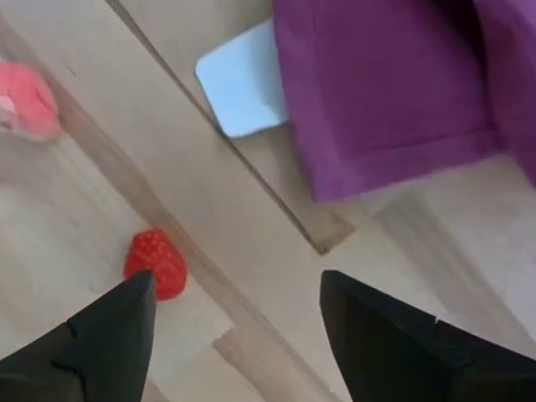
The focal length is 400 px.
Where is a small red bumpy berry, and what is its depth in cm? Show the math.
Location: (154, 255)
Edge pixels: (131, 245), (185, 284)
Span in pixels = √((185 − 131)² + (284 − 245)²) = 67 px
Actual span ≈ 2.5 cm
Distance from the camera = focal length × actual span / span in pixels = 400 × 2.5 / 67 = 14.9 cm
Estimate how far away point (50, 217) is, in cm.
15.7
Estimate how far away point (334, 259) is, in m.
0.153
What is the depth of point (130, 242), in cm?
15.7
